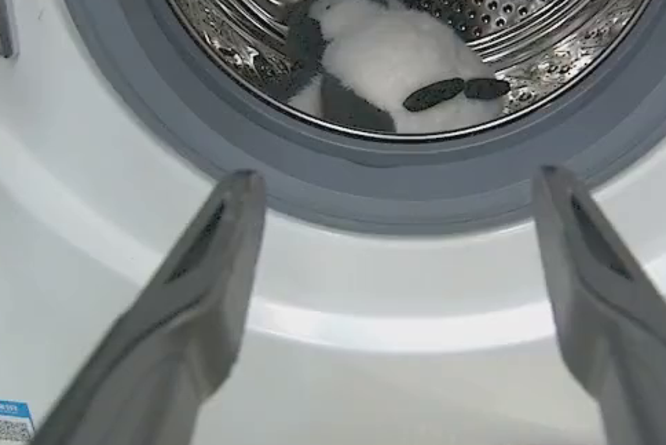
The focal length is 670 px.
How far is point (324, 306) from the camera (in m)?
0.430
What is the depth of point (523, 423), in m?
0.466
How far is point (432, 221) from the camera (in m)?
0.397
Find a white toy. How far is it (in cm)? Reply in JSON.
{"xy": [392, 76], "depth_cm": 52.9}
